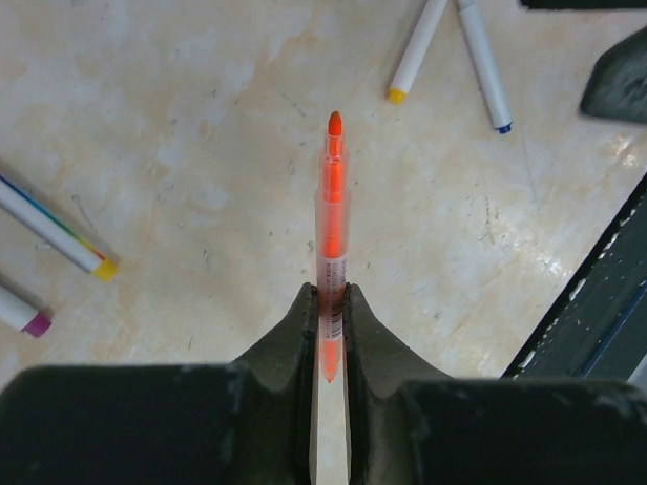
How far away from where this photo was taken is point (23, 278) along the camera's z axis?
179mm

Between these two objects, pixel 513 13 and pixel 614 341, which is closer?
pixel 513 13

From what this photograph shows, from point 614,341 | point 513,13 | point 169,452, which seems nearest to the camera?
point 169,452

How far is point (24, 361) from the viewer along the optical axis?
18.9 cm

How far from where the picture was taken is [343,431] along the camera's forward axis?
10.39 inches

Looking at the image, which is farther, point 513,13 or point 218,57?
point 513,13

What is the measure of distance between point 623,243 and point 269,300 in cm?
26.8

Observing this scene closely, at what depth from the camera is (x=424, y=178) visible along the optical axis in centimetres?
23.3

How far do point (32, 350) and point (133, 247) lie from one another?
0.215 ft

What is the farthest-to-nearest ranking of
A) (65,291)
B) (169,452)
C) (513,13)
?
(513,13), (65,291), (169,452)

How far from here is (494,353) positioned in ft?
0.954

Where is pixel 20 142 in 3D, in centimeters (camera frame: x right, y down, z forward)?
(-12.2, -4.0, 16.6)

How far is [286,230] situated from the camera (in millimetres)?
214

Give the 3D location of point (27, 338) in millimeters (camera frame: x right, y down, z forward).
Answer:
(-134, 44, 187)

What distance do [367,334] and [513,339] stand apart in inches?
9.31

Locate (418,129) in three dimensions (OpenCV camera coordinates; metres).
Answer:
(0.052, -0.062, 0.223)

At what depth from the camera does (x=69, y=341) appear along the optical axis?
19.3 centimetres

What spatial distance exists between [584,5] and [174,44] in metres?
0.151

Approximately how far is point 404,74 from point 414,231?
87mm

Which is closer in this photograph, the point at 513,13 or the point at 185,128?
the point at 185,128

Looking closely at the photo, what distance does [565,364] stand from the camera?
31.4 centimetres

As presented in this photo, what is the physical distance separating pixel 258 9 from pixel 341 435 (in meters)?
0.246

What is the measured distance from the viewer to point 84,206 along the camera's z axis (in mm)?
180
